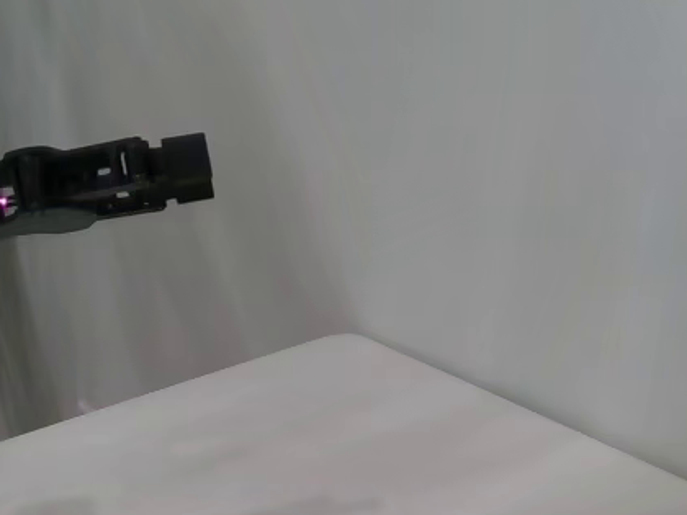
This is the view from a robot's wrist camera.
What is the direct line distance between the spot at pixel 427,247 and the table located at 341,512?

209 mm

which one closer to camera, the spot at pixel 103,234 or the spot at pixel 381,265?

the spot at pixel 381,265

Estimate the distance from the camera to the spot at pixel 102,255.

1226 mm

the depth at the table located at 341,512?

573 mm

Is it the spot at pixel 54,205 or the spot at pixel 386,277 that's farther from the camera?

the spot at pixel 386,277

